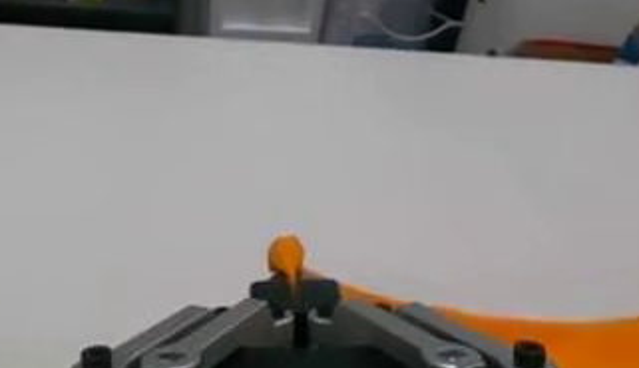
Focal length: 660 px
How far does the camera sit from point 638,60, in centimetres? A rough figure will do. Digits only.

211

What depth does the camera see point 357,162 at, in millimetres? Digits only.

472

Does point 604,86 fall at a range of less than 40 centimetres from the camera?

no

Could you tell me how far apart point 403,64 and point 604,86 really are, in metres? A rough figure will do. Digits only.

0.21

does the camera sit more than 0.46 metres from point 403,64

yes

